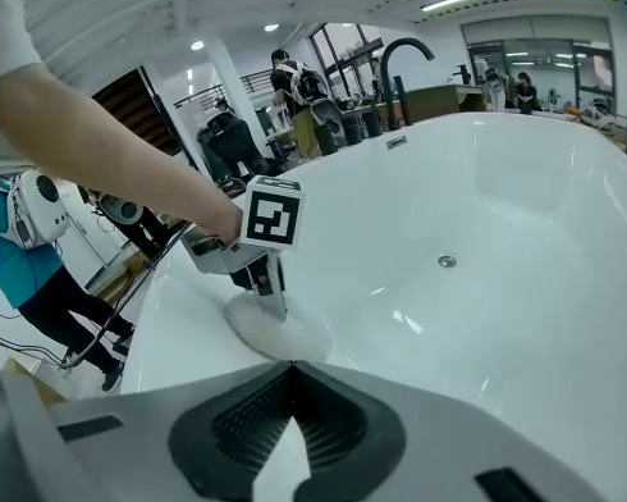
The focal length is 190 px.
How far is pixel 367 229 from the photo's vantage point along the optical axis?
59.2cm

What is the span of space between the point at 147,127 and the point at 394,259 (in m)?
3.96

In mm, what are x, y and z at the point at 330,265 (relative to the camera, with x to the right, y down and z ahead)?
(51, 43, 563)

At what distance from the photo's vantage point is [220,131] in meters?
1.53

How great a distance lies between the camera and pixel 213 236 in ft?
0.76

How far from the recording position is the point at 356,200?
556 millimetres

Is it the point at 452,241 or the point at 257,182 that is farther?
the point at 452,241

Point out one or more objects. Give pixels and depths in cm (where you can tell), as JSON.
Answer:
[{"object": "cloth", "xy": [279, 334], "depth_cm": 27.4}, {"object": "black faucet", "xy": [388, 92]}]

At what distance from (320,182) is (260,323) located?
383 millimetres

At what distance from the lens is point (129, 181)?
14.5cm

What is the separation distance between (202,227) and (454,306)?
25.68 inches

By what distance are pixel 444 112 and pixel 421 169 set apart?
43.63 inches

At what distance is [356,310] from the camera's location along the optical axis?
1.937 ft

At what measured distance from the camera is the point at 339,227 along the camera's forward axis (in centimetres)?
55.0

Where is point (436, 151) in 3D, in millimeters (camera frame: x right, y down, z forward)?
(494, -398, 672)

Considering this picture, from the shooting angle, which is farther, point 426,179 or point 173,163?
point 426,179

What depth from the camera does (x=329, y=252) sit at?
0.55m

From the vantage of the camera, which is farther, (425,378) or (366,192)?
(366,192)
